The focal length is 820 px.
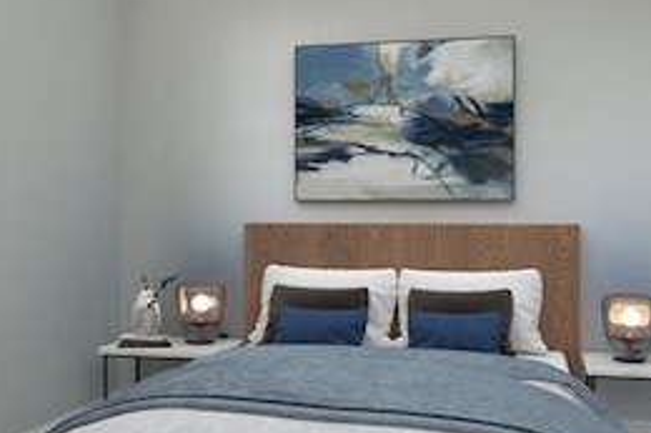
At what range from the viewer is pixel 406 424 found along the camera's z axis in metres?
2.40

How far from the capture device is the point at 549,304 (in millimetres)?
4140

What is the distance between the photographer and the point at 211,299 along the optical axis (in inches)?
177

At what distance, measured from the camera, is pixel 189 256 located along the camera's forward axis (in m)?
4.86

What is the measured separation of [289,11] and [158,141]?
1090 millimetres

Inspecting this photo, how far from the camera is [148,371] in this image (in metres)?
4.82

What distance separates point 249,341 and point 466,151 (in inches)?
59.5

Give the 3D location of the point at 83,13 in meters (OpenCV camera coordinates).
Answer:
(-1.31, -1.12, 4.56)

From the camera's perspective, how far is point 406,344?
3842mm

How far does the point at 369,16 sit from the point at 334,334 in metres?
1.82

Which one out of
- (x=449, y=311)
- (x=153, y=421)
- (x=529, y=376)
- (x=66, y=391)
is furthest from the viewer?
(x=66, y=391)

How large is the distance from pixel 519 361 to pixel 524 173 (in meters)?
1.33

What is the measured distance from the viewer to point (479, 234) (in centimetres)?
428

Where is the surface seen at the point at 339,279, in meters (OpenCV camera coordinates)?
(0.08, 0.31, 4.07)

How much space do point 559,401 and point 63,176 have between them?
2.88m

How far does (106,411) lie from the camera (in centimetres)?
271

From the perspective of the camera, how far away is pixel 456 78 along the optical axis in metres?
4.35

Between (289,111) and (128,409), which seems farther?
(289,111)

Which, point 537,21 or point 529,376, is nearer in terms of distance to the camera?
point 529,376

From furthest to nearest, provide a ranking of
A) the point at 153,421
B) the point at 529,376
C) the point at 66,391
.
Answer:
1. the point at 66,391
2. the point at 529,376
3. the point at 153,421

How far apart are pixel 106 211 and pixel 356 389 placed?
8.52ft

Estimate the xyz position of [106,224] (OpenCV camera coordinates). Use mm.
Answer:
(-1253, 39, 4840)
